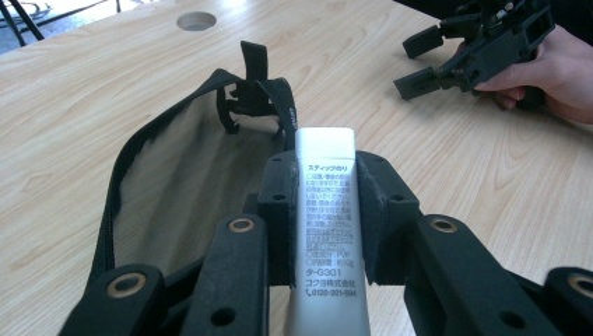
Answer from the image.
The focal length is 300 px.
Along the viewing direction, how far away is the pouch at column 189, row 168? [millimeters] 251 mm
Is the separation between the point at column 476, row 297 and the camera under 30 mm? nope
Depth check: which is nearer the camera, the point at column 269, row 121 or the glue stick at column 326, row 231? the glue stick at column 326, row 231
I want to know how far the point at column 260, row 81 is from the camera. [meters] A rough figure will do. 0.22 m
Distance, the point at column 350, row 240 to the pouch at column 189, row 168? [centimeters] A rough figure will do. 19 cm
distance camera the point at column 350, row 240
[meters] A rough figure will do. 0.09 m
